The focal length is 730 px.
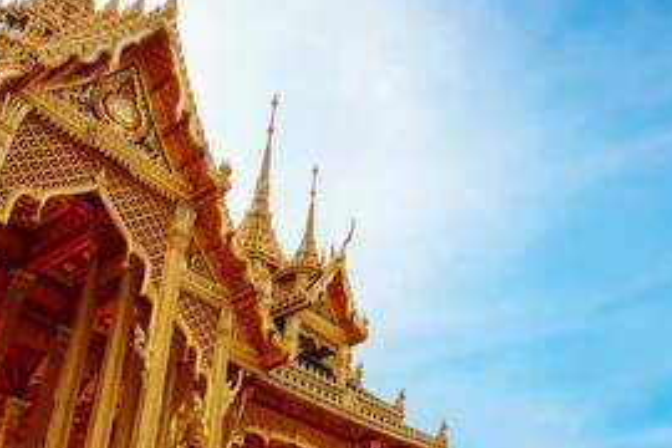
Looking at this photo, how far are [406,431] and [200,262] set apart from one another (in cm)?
640

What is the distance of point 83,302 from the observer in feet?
42.2

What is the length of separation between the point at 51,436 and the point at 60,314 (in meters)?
4.09

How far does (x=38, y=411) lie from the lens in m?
14.2

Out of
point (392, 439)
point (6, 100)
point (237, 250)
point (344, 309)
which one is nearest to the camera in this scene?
point (6, 100)

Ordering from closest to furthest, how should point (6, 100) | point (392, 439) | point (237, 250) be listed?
point (6, 100)
point (237, 250)
point (392, 439)

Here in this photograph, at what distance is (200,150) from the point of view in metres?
13.3

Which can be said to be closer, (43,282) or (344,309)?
(43,282)

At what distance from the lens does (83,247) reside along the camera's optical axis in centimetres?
1381

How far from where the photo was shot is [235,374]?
13361 millimetres

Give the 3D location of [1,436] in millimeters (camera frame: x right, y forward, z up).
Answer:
(-7225, 16714, -4739)

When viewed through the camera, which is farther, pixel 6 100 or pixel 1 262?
pixel 1 262

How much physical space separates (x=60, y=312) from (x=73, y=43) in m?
5.83

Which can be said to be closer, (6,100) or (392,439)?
(6,100)

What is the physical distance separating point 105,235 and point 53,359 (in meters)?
3.23

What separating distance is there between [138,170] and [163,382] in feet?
11.5

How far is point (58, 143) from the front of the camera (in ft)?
38.7

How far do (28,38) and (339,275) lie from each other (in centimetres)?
1144

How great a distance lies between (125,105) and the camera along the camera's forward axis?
13.1 m

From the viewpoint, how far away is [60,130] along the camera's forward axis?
11.8 meters

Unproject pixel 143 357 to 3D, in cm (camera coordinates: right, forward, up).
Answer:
(-291, 1158, -210)

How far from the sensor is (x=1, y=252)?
568 inches

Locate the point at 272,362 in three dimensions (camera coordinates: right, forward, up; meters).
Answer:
(-1.11, 13.39, -2.57)
